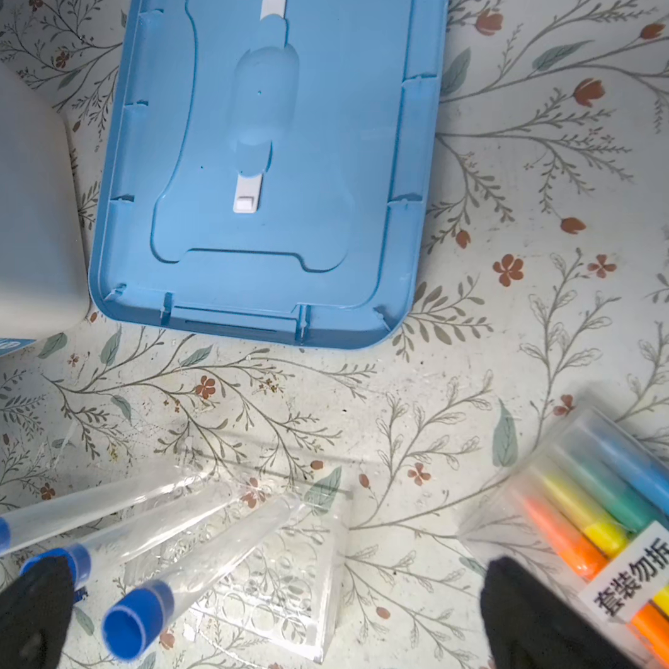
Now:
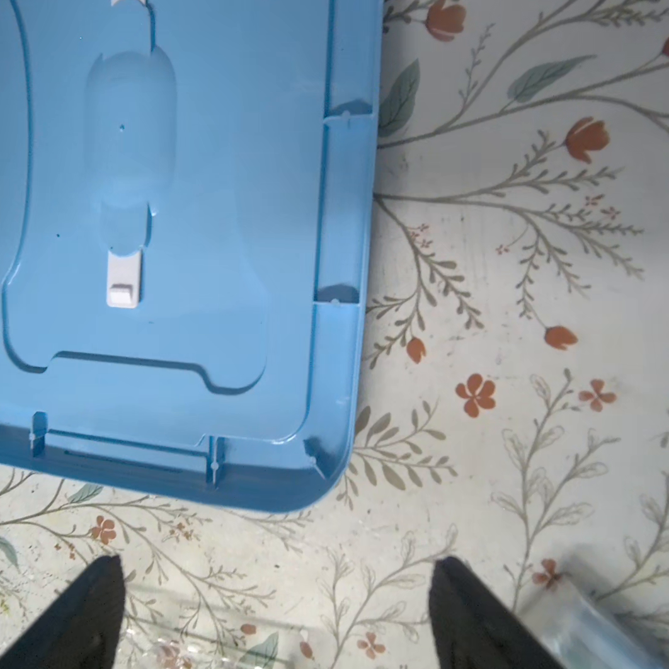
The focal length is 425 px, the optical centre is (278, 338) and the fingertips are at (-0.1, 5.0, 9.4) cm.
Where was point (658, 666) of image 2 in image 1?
[656, 465]
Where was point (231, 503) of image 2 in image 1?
[315, 347]
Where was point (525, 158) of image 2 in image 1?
[545, 106]
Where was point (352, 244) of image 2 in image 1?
[418, 164]
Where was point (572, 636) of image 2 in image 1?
[587, 448]
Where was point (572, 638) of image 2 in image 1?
[586, 449]
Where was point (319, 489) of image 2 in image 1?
[385, 335]
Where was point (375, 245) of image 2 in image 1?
[435, 166]
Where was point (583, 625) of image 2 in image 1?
[595, 437]
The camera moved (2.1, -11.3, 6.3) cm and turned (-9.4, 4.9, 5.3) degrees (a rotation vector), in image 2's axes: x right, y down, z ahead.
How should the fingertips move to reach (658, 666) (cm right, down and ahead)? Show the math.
Same point in image 1: (656, 465)
Lens distortion: small
Without the rotation = (656, 465) rotated by (9.4, -4.9, -5.3) degrees = (593, 356)
Disparity in y = 356 - 666 = -310 px
Pixels from centre = 356 - 338 = 18 px
Depth = (focal length × move down - pixels from centre × move ahead) / disparity = (425 × (-11.3) - 18 × 6.3) / (-310) = (-4802.5 - 113.4) / (-310) = -4915.9 / (-310) = 15.9 cm
Right of the camera ≈ 14.3 cm
Down from the camera ≈ 11.5 cm
From the fingertips = (right, down, depth) - fingertips = (14.3, 11.5, 15.9) - (-0.1, 5.0, 9.4) = (14.4, 6.5, 6.5) cm
If I closed now, would that point be between the fingertips? no
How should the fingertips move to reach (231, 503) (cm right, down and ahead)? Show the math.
Same point in image 1: (315, 347)
Lens distortion: small
Without the rotation = (315, 347) rotated by (9.4, -4.9, -5.3) degrees = (276, 275)
Disparity in y = 275 - 503 = -228 px
Pixels from centre = 275 - 338 = -63 px
Depth = (focal length × move down - pixels from centre × move ahead) / disparity = (425 × (-11.3) - (-63) × 6.3) / (-228) = (-4802.5 - (-396.9)) / (-228) = -4405.6 / (-228) = 19.3 cm
Right of the camera ≈ -2.1 cm
Down from the camera ≈ 7.0 cm
From the fingertips = (right, down, depth) - fingertips = (-2.1, 7.0, 19.3) - (-0.1, 5.0, 9.4) = (-2.0, 2.0, 9.9) cm
If I closed now, would that point be between the fingertips? no
